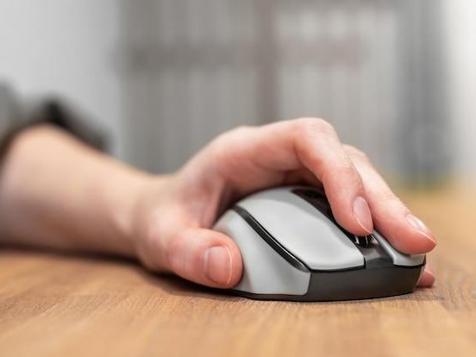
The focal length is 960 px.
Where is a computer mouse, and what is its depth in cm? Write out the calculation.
Position in the image: (311, 252)
Edge pixels: (216, 222), (416, 283)
Size in the image = √((416 - 216)² + (283 - 222)²) = 209 px
Physical size ≈ 8.0 cm
Depth = focal length · physical size / size in the image = 960 · 8.0 / 209 = 36.7 cm
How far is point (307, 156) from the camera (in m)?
0.382
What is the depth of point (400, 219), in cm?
36.4
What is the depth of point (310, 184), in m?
0.415
